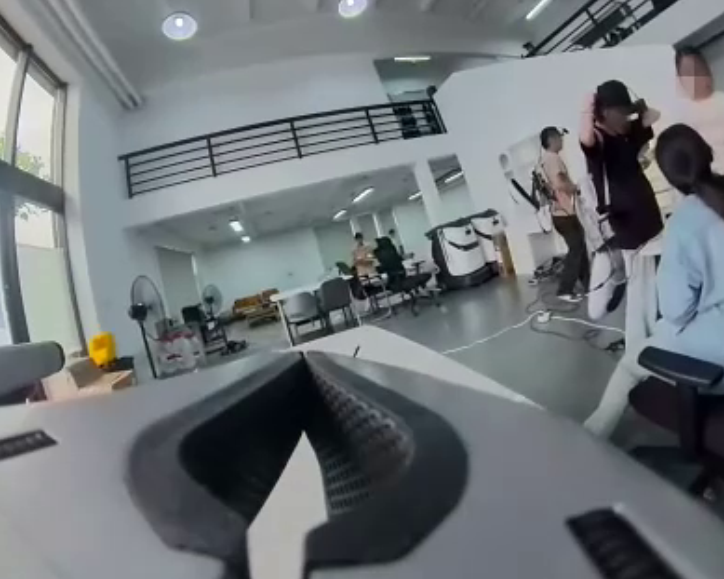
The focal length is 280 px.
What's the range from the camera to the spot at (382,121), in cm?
Around 464.0cm.
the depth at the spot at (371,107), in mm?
Its depth is about 4455mm.
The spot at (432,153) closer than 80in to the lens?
nope
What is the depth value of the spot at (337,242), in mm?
Roughly 7335mm.
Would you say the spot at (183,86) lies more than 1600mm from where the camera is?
yep
